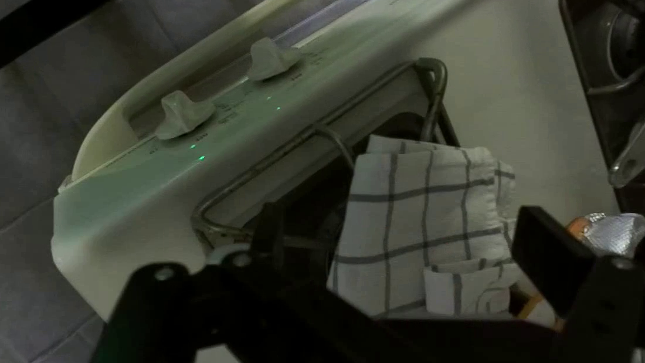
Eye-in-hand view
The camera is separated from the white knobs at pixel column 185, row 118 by 32.2 centimetres.
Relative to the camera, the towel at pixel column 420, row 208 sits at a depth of 29.0 centimetres.
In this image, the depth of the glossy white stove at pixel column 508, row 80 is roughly 39.4 centimetres.
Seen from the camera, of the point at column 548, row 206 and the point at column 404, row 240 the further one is the point at column 548, row 206.
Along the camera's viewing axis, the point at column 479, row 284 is 28.5 centimetres out.
